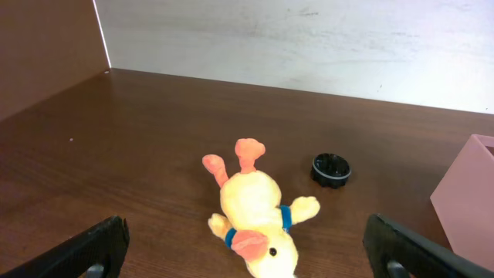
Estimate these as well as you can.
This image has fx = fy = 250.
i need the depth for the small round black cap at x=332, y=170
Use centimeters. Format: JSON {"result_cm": 35.4}
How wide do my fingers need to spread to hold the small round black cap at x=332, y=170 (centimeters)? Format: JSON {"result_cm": 5.1}
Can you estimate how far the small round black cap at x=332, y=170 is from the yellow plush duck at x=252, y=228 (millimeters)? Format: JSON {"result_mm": 168}
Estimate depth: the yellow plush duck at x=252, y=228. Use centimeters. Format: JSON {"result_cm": 23.9}
